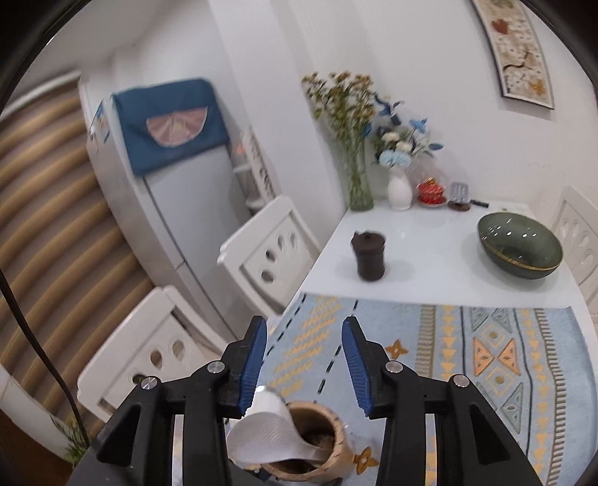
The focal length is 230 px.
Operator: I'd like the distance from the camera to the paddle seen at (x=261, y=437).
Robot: 0.158 m
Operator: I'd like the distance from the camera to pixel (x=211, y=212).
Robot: 0.996 m
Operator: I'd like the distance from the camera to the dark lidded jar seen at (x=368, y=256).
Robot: 0.488 m
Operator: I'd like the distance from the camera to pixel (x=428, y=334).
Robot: 0.365 m
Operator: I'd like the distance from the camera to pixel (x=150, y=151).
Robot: 0.667 m
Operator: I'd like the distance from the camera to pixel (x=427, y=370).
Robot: 0.306 m
